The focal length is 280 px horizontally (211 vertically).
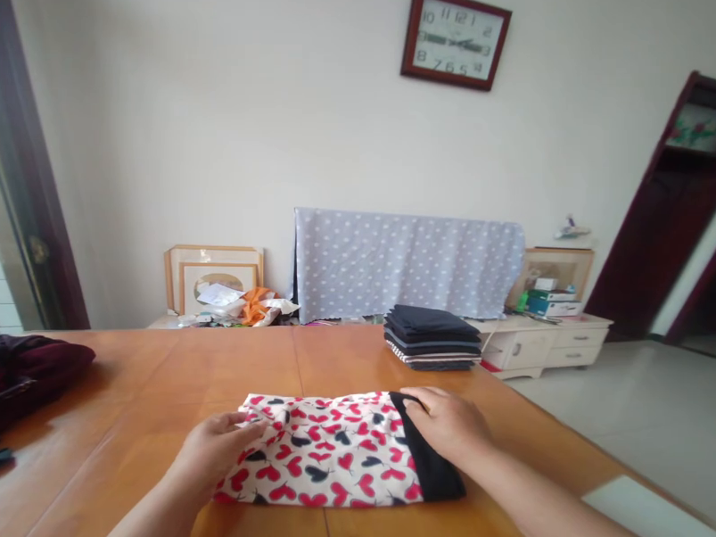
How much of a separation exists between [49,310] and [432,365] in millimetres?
1605

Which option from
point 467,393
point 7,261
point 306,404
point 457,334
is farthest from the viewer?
point 7,261

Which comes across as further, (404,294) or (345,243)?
(404,294)

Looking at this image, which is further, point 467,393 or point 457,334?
point 457,334

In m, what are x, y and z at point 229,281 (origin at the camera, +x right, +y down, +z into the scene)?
(-0.714, 0.098, 1.509)

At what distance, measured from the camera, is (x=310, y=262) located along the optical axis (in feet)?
4.509

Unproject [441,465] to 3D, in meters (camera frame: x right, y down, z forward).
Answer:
(0.104, 0.330, 0.340)

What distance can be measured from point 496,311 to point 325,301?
3.618 ft

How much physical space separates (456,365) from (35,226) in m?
1.640

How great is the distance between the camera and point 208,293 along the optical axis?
1469mm

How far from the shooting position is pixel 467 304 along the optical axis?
180.6 centimetres

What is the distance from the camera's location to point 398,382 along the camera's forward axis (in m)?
0.617

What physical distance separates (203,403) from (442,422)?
1.329 ft

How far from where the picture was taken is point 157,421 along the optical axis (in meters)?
0.409

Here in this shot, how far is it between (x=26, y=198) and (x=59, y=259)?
0.314 metres

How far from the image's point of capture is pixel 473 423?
34.2 cm

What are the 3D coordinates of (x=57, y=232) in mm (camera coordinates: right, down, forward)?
(-1262, -200, 1113)

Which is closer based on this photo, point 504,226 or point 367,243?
point 367,243

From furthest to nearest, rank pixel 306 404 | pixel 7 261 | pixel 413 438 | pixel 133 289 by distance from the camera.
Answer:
pixel 133 289 → pixel 7 261 → pixel 306 404 → pixel 413 438

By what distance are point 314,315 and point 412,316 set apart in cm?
87.2

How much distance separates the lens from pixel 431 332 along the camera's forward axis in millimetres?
639

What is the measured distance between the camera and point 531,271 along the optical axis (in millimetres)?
2203

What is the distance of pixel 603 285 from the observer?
8.563 feet
